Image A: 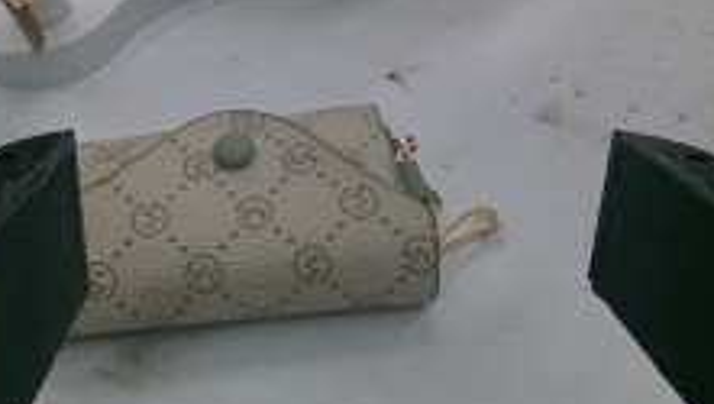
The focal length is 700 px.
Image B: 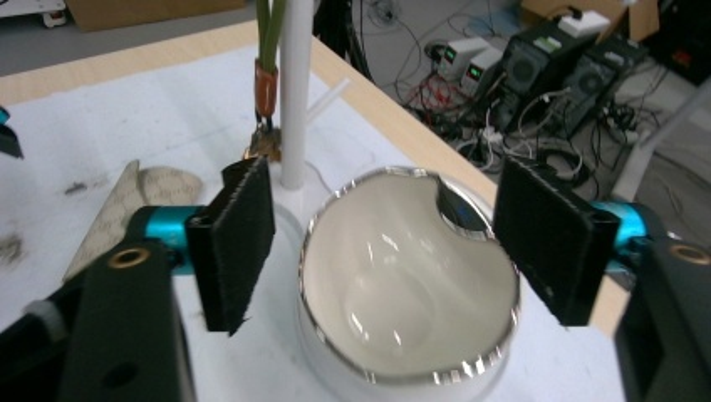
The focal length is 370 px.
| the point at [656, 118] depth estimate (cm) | 158.3 |
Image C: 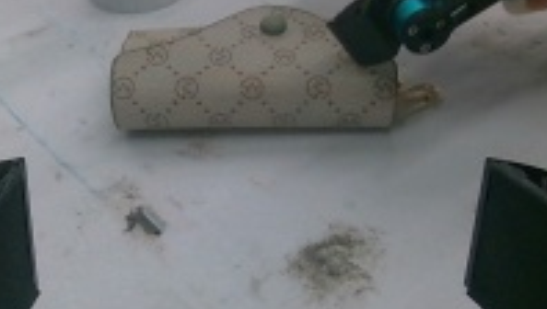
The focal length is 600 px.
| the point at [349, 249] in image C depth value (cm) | 19.8 |
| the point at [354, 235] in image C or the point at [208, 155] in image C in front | point at [354, 235] in image C |
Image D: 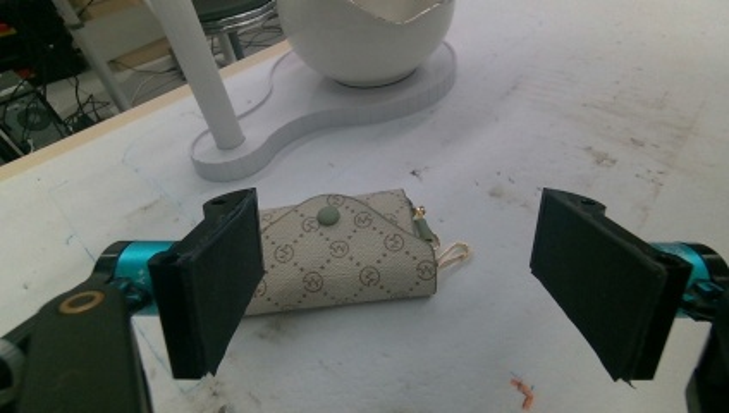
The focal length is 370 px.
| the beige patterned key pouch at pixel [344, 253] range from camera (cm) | 16.3 |
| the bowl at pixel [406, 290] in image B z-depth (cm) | 26.4 |
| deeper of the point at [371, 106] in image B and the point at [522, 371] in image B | point at [371, 106] in image B |
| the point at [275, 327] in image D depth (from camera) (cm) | 17.3 |
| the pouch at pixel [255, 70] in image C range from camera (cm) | 22.8 |
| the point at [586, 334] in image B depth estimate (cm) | 29.5 |
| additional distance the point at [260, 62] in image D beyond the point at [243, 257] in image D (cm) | 32.8 |
